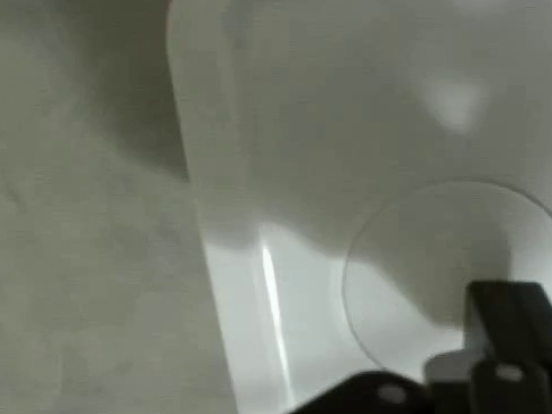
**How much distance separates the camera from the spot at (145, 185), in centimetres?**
Roughly 36.0 cm

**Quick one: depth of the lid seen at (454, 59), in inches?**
Roughly 6.4 in

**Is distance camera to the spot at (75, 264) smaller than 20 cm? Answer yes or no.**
No

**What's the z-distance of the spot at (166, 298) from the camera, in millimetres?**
Roughly 379 mm

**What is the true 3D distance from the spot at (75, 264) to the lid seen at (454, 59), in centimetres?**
Roughly 25.4 cm

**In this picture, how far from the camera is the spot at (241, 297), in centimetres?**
Roughly 18.7 cm

